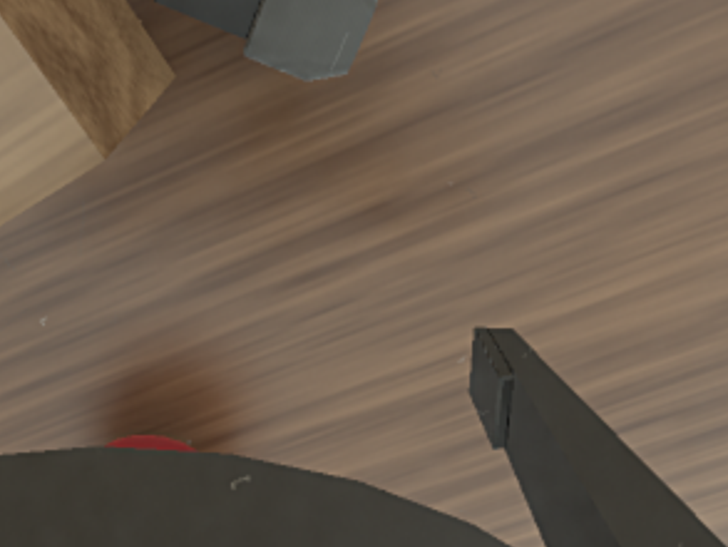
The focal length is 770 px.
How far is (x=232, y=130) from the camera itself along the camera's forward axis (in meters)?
0.148

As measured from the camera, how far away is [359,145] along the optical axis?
151mm

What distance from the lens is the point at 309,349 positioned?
16.9cm

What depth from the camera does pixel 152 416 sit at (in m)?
0.174

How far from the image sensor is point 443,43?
0.144 m

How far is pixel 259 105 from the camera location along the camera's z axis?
0.146 metres

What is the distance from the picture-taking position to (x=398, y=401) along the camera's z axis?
0.579ft

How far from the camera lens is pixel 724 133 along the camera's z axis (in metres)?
0.156

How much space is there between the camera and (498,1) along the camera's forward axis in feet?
0.465
